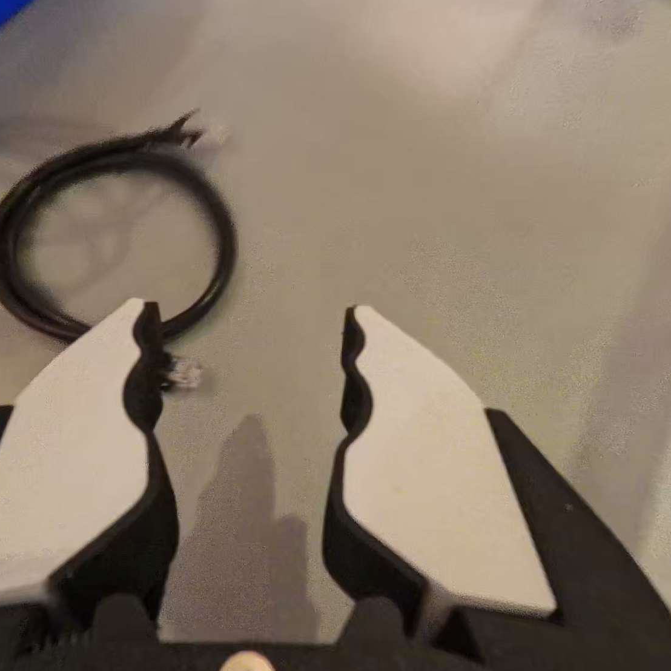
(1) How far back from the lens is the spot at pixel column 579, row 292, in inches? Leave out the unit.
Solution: 10
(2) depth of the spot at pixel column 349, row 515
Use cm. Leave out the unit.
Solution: 7
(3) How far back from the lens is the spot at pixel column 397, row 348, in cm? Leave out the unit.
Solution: 11
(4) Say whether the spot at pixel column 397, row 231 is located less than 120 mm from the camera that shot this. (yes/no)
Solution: No.
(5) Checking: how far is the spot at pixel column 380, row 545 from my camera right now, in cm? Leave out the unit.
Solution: 7
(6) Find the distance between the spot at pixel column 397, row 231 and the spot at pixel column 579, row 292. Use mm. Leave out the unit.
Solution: 90
